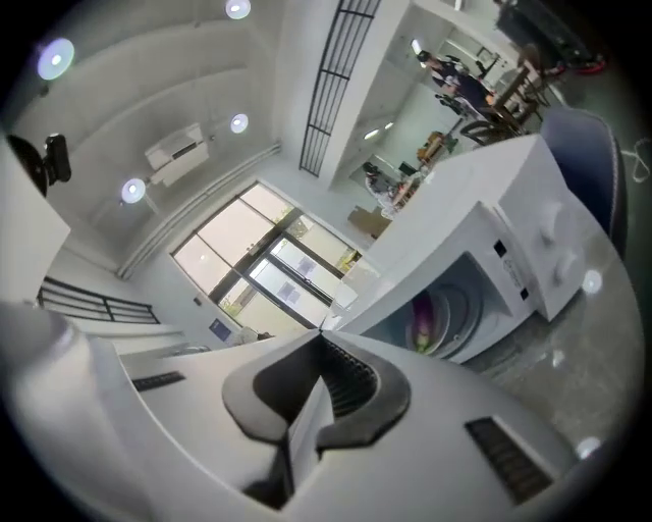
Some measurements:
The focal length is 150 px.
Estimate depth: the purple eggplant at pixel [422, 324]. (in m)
Close to 0.30m.
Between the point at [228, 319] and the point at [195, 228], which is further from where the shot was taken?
Farther: the point at [195, 228]
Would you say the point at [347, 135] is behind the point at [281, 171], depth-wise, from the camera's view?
no
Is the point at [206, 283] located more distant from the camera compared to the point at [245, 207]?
no
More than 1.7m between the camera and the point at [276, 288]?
yes
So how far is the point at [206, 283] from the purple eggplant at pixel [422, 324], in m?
About 4.16m.
